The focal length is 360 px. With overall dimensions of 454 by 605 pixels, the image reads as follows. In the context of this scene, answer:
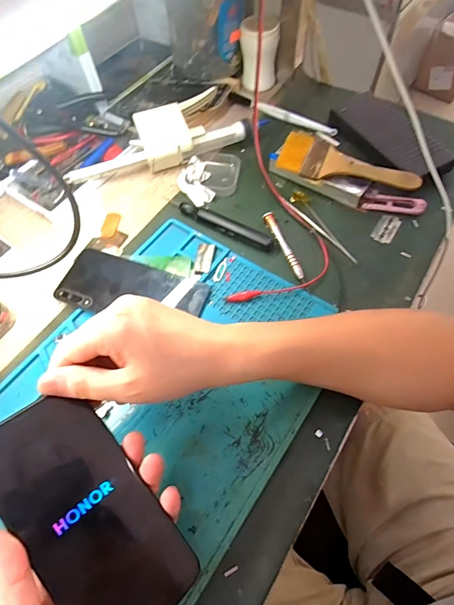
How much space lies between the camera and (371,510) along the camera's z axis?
1.682 ft

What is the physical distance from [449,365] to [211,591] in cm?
24.5

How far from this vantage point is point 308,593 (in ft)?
1.51

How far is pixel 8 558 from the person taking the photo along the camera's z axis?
0.20m

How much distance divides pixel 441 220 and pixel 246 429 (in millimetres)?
312

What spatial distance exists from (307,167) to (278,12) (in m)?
0.25

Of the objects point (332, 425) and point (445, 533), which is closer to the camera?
point (332, 425)

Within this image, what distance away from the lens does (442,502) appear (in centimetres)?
47.5

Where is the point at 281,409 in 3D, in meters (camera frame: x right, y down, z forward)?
(0.048, 0.096, 0.324)

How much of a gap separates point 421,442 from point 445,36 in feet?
6.47

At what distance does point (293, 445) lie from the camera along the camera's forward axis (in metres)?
0.31

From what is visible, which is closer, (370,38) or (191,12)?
(191,12)

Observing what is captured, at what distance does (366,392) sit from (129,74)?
0.60 m

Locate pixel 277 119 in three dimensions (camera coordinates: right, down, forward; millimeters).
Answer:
(73, -265, 525)

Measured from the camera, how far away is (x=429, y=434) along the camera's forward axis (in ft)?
1.73

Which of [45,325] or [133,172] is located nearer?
[45,325]

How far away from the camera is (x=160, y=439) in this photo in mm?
315

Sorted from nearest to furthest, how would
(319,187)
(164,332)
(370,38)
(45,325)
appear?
(164,332) < (45,325) < (319,187) < (370,38)

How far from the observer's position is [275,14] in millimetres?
506

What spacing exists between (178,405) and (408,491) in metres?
0.38

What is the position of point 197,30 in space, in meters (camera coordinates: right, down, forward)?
(-0.041, -0.376, 0.501)

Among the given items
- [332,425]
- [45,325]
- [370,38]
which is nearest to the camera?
[332,425]

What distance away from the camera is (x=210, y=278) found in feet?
1.30
